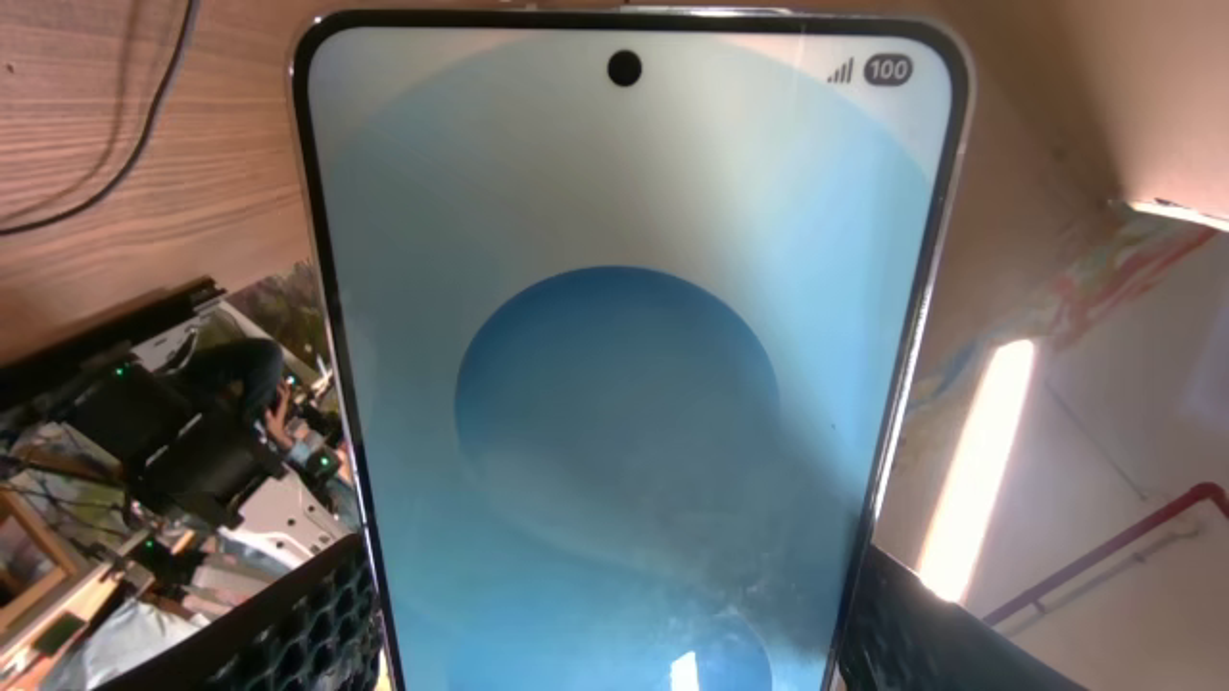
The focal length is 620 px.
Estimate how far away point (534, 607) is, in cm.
9.0
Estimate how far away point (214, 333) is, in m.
0.57
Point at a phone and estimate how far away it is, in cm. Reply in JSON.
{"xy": [628, 190], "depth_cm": 6.8}
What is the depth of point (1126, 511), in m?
2.32
